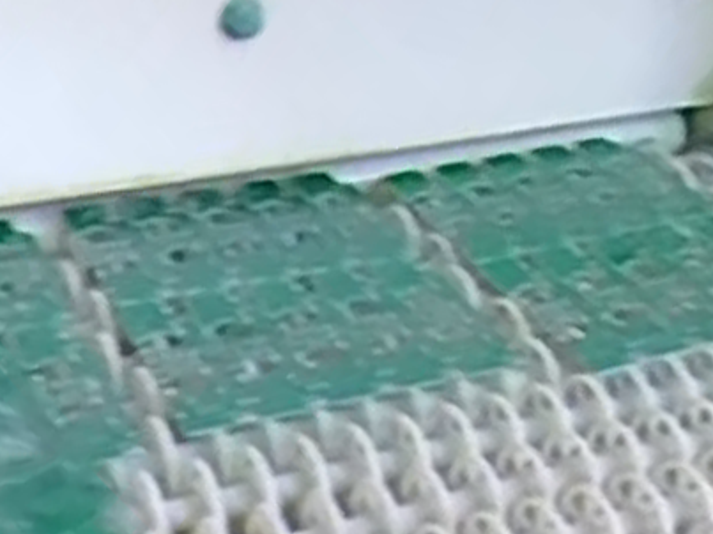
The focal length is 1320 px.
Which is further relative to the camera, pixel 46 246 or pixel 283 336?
pixel 46 246

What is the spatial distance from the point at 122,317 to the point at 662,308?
0.276 metres

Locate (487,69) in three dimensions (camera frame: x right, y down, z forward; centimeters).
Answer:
(10.0, -15.1, 101.8)

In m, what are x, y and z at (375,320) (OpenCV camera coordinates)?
(0.010, 0.027, 0.656)

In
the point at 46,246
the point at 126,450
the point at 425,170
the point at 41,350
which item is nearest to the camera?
the point at 126,450

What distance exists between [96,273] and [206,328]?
3.07 inches

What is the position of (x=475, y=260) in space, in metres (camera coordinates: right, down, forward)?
(0.064, -0.003, 0.720)

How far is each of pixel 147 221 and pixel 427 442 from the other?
0.735ft

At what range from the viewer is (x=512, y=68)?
993 mm

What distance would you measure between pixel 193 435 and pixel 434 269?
0.634 ft

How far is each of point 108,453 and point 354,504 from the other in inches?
4.23

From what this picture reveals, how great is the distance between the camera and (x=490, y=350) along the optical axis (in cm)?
64.1

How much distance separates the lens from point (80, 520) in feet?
1.175

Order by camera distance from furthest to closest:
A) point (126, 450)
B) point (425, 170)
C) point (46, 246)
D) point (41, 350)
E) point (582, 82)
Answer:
1. point (582, 82)
2. point (425, 170)
3. point (46, 246)
4. point (41, 350)
5. point (126, 450)

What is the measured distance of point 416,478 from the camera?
565 mm

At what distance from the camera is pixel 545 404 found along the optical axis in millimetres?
626

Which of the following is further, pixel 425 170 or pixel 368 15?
pixel 368 15

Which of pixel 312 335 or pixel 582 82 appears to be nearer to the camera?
pixel 312 335

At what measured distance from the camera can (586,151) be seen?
0.860 meters

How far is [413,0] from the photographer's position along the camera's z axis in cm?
99.9

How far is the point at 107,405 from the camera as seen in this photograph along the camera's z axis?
0.578m

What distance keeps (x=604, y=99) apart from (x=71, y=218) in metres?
0.424

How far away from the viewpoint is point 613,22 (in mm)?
865
